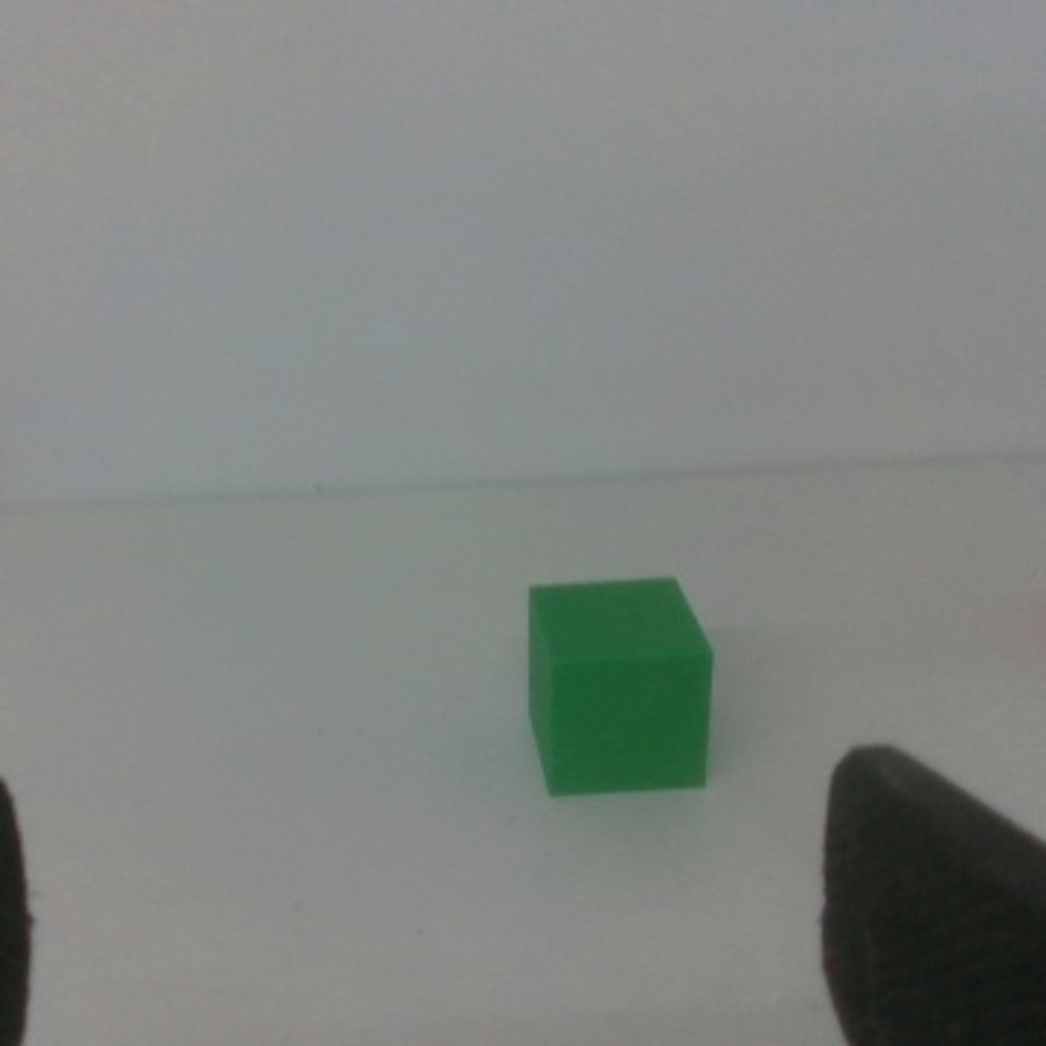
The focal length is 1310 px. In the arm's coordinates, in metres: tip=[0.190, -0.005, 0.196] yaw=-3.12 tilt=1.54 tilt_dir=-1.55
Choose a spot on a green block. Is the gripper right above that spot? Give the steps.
Green block: pixel (617, 637)
Where the gripper would land: below the picture
Error right in the picture ≈ 0.059 m
Error up in the picture ≈ 0.268 m
Picture right, in the arm's axes = (cos(yaw), sin(yaw)) = (cos(-3.12), sin(-3.12)) = (-1.000, -0.022)
Picture up, in the arm's axes = (-sin(yaw), cos(yaw)) = (0.022, -1.000)
Move = error right * picture right + error up * picture up = 0.059 * (-1.000, -0.022) + 0.268 * (0.022, -1.000) = (-0.053, -0.269) m
Target = tip + move = (0.190, -0.005) + (-0.053, -0.269) = (0.137, -0.274) m
Length of the move = sqrt((-0.053)^2 + (-0.269)^2) = 0.274 m
Lined up (within 0.02 m)? 0.274 >= 0.02, so no
